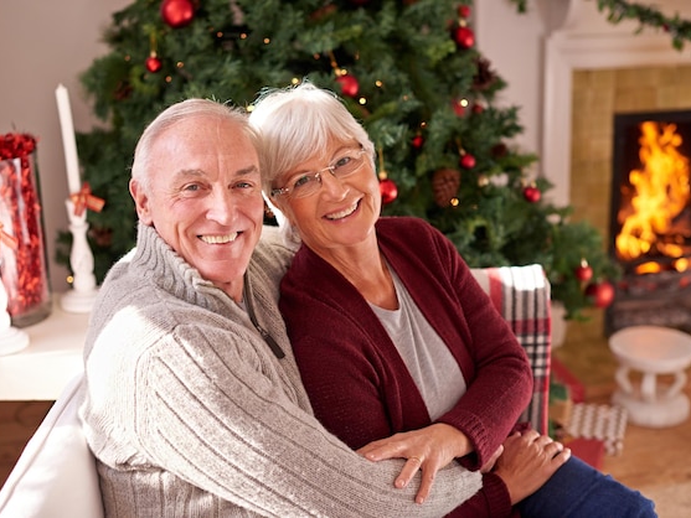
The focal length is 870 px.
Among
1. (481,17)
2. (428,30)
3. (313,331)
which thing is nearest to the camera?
(313,331)

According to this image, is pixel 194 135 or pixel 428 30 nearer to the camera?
pixel 194 135

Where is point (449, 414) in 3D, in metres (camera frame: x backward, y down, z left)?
(-1.50, 0.27, -0.18)

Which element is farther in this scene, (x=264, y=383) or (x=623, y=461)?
(x=623, y=461)

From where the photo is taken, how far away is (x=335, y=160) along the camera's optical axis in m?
1.54

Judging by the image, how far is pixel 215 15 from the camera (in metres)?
2.20

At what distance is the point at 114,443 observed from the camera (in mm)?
1244

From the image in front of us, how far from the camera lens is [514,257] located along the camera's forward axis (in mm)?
2517

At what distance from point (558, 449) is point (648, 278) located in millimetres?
1950

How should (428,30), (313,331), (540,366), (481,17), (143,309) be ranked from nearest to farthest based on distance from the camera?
(143,309), (313,331), (540,366), (428,30), (481,17)

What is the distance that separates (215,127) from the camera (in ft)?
4.37

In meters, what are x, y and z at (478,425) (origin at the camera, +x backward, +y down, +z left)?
(-1.49, 0.29, -0.23)

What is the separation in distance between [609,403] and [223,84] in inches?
72.4

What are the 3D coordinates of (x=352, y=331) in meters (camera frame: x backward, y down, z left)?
(-1.48, 0.12, -0.01)

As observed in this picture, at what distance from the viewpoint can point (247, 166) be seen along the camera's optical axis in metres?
1.37

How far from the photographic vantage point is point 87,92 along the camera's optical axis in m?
2.41

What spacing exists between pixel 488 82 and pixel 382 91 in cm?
37

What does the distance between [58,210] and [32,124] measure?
30 centimetres

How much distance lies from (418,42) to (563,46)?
105 centimetres

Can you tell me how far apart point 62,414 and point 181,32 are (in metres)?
1.19

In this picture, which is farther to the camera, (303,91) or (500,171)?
(500,171)

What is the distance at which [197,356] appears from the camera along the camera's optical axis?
1169 millimetres

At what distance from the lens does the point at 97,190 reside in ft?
8.06
